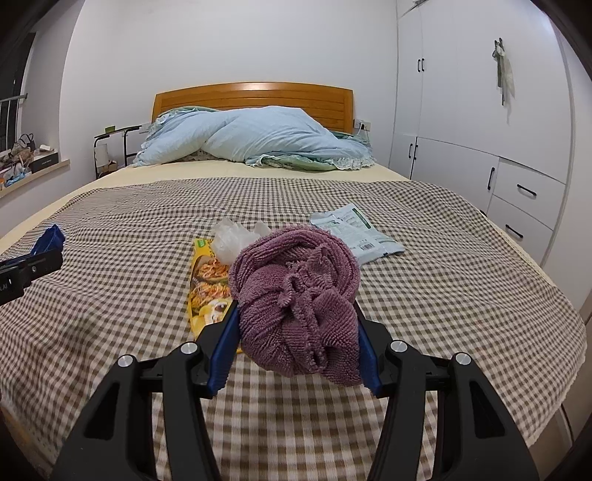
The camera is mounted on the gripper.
point 244,323 camera depth - 103 millimeters
estimated depth of point 208,132 - 1176 millimeters
point 236,329 distance from viewpoint - 101 millimeters
measured depth of point 415,413 - 44 millimeters
closest between point 211,130 and point 414,227 - Point 414,227
point 283,100 depth value - 1622 millimeters
